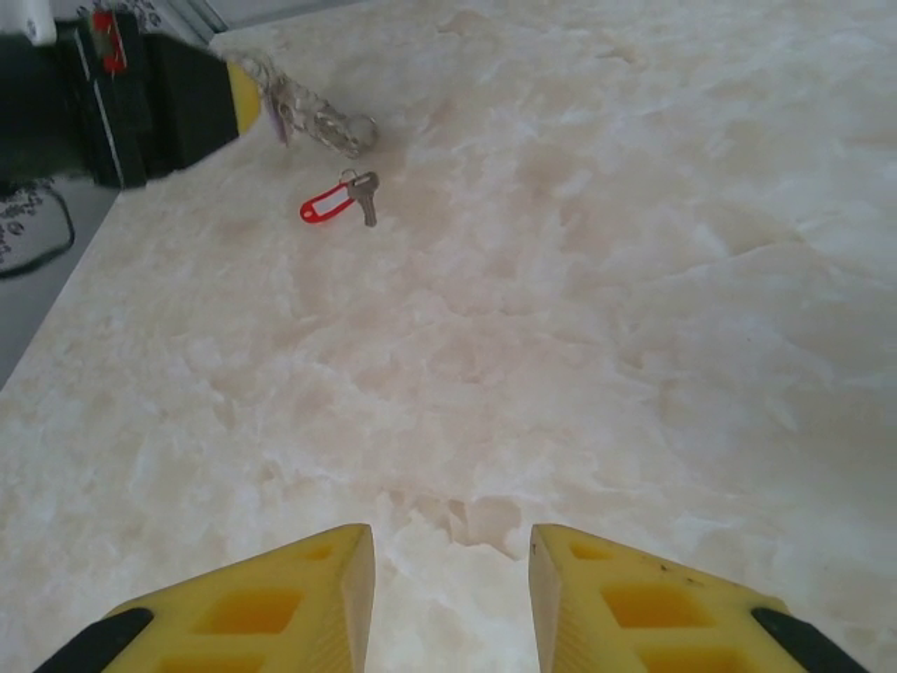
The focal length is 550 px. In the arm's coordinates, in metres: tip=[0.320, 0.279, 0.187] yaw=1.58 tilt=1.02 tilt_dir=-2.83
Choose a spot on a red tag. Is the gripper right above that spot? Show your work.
Red tag: at (328, 204)
Going straight down, the gripper lands at: (629, 603)
Error right in the image ≈ -0.180 m
Error up in the image ≈ 0.285 m
Image right, in the arm's axes = (cos(yaw), sin(yaw)) = (cos(1.58), sin(1.58)) = (-0.009, 1.000)
Image up, in the arm's axes = (-sin(yaw), cos(yaw)) = (-1.000, -0.009)
Move = error right × image right + error up × image up = -0.180 × (-0.009, 1.000) + 0.285 × (-1.000, -0.009) = (-0.283, -0.183) m
New position = tip + move = (0.320, 0.279) + (-0.283, -0.183) = (0.037, 0.096) m
Length of the move = √((-0.283)² + (-0.183)²) = 0.337 m
Lined up (within 0.02 m)? 0.337 ≥ 0.02, so no
